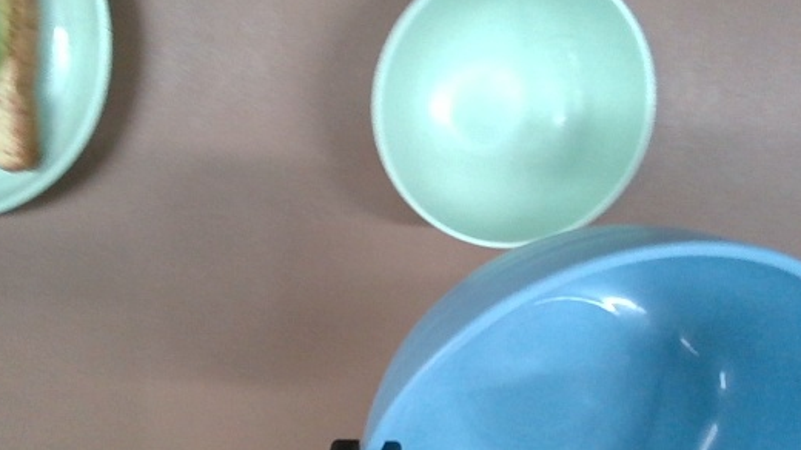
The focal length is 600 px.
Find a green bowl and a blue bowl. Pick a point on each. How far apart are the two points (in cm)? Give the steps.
Green bowl: at (515, 94), depth ≈ 32.4 cm
Blue bowl: at (660, 399), depth ≈ 19.6 cm
Offset in the image plane ≈ 14.0 cm
Depth offset = 32.4 - 19.6 = 12.8 cm
Straight-line distance = sqrt(offset in the image plane^2 + depth offset^2) = sqrt(14.0^2 + 12.8^2) = 19.0 cm
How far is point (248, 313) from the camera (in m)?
0.359
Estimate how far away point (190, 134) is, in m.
0.327
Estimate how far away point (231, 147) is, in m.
0.331
